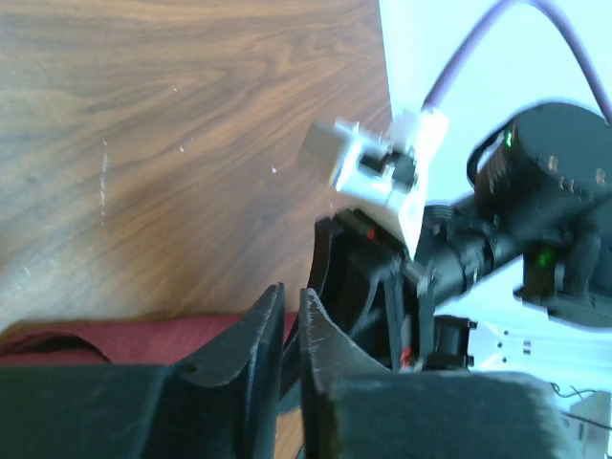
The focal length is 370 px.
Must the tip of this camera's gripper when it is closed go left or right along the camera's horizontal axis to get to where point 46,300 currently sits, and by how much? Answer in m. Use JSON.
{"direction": "left", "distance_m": 0.118}

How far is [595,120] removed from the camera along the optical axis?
0.186m

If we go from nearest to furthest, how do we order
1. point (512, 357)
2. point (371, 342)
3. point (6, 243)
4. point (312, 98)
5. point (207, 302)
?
point (6, 243) < point (371, 342) < point (207, 302) < point (312, 98) < point (512, 357)

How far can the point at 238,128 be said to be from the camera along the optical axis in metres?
0.291

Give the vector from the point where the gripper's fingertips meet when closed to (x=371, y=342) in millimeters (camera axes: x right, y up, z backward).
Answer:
(44, -41, -74)

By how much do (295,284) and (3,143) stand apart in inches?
10.31

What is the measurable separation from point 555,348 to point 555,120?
1.142 ft

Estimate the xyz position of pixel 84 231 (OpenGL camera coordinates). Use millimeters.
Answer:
(-117, 0, -190)

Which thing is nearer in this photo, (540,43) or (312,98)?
(312,98)

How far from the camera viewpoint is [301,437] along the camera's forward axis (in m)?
0.400

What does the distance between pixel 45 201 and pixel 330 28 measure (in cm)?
36.3

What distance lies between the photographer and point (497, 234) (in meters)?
0.226

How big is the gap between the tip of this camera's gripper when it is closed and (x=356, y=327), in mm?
68

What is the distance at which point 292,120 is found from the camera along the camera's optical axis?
0.360 m

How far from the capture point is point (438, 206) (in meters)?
0.246

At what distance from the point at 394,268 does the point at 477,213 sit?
80 mm

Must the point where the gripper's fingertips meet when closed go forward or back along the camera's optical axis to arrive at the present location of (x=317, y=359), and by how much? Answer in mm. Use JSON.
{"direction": "back", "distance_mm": 69}

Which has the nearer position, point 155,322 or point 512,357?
point 155,322

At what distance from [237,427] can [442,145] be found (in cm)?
69.7

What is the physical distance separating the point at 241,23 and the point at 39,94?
6.72 inches

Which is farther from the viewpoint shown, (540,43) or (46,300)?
(540,43)

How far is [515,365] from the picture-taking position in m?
0.444

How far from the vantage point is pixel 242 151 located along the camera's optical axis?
0.296m

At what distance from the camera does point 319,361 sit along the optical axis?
0.078 metres

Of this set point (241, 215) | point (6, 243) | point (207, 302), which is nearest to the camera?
point (6, 243)

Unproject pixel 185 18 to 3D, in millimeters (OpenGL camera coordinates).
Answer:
(-83, 139, -240)

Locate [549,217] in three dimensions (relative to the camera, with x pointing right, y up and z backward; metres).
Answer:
(0.126, 0.008, -0.196)
